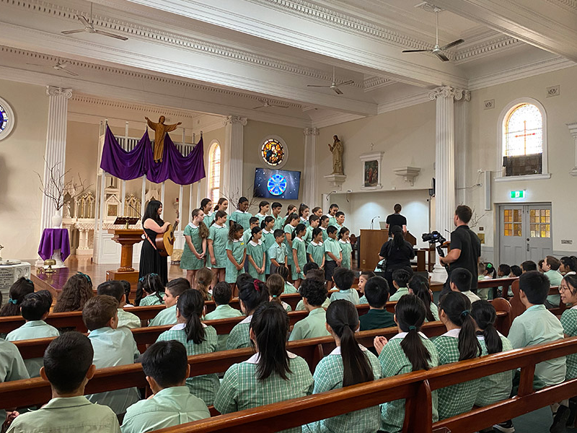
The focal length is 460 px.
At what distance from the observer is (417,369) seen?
2.19 metres

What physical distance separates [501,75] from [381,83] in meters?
3.04

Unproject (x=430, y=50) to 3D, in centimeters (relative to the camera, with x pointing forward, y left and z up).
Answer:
(773, -239, 279)

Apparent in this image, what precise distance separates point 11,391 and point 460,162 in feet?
34.8

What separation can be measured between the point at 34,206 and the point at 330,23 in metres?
7.92

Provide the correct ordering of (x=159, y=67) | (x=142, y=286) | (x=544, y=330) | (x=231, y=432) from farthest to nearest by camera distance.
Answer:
(x=159, y=67)
(x=142, y=286)
(x=544, y=330)
(x=231, y=432)

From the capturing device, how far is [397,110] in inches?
506

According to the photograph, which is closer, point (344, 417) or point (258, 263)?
point (344, 417)

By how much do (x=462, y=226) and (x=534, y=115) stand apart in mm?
6655

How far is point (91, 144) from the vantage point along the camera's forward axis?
15.1 meters

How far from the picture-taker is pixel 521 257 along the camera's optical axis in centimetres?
1018

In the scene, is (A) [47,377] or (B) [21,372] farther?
(B) [21,372]

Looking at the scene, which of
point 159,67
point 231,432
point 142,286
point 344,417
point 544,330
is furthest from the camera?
point 159,67

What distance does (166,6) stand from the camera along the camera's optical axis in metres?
6.96

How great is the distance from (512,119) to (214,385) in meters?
9.98

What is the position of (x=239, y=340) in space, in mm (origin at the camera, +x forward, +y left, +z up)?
(2926, 312, -783)

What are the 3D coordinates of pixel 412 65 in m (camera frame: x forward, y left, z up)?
(9.77, -2.65, 3.22)

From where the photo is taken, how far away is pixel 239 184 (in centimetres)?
1411

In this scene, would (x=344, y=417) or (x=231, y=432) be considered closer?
(x=231, y=432)

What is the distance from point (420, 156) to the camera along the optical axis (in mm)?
12168

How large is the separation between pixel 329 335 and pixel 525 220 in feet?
28.5

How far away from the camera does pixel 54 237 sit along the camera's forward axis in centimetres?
958

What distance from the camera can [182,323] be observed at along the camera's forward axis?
2771mm
